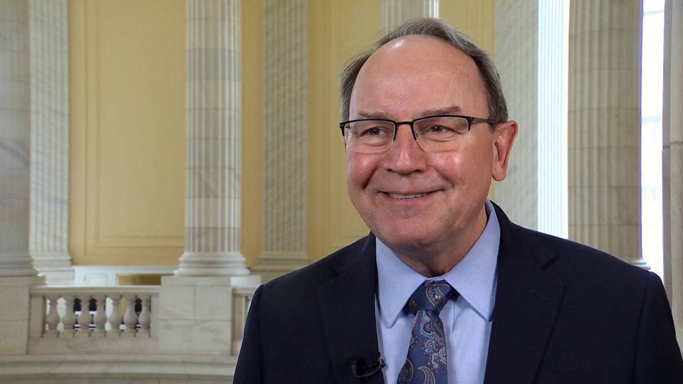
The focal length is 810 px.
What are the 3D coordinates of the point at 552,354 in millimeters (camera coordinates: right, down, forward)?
(445, 345, 1722)

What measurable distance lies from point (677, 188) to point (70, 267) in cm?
1307

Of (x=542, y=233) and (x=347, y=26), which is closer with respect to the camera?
(x=542, y=233)

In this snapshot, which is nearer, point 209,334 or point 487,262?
point 487,262

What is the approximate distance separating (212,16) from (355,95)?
426 inches

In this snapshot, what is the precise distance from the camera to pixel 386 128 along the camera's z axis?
1.78 meters

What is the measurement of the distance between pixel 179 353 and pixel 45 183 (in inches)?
261

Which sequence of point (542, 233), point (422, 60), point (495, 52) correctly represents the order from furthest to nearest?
1. point (495, 52)
2. point (542, 233)
3. point (422, 60)

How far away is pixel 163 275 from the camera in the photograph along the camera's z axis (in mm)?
16922

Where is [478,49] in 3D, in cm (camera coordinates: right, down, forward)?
(32, -33, 189)

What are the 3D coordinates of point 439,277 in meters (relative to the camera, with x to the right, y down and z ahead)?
(0.22, 0.19, 1.86)

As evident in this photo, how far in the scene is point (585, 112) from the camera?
905 cm

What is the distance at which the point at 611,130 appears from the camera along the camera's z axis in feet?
29.1

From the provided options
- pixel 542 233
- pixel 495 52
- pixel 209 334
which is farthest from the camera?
pixel 495 52

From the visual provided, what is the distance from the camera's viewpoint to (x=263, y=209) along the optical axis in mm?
16078

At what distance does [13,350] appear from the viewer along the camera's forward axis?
38.1 feet

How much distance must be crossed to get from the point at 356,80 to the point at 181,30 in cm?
1588

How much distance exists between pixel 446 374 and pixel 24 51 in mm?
11780

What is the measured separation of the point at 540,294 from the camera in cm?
180

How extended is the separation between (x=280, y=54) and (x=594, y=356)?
14970 mm

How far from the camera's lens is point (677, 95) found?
6.46 metres

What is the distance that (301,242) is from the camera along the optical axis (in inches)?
631

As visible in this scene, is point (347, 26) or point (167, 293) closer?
point (167, 293)
